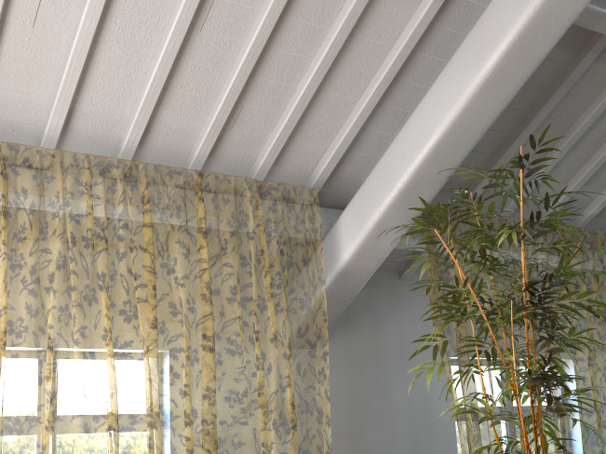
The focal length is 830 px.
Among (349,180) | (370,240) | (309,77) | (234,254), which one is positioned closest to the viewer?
(309,77)

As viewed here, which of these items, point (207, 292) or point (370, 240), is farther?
point (207, 292)

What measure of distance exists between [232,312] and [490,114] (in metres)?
6.80

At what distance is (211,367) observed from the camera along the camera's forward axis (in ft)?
55.5

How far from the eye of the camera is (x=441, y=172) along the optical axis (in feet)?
15.9

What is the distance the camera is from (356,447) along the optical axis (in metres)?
6.03

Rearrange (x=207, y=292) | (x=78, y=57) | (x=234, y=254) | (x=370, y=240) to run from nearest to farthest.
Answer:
(x=78, y=57) < (x=370, y=240) < (x=234, y=254) < (x=207, y=292)

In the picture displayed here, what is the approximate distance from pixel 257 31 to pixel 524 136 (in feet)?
7.17

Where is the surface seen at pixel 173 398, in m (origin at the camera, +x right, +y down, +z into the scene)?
(-1.67, 2.22, 10.67)

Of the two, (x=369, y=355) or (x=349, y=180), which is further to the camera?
(x=369, y=355)

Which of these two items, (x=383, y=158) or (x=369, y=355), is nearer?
(x=383, y=158)

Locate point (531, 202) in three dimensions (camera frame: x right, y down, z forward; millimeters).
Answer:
(1781, -193, 6386)

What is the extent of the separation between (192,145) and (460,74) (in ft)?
5.32

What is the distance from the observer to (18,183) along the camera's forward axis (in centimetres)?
1156

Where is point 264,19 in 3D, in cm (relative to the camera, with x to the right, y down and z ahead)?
(-19, -107, 434)

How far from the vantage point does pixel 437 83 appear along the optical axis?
4.65 metres

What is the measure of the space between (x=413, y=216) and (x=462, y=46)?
1.11m

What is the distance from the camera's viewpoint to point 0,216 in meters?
11.8

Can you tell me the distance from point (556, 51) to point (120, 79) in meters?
2.66

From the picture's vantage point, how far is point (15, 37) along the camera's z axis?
4.13m

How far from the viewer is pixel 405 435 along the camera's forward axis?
629 centimetres

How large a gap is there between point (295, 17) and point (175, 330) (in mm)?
7173

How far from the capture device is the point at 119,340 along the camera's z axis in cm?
1113
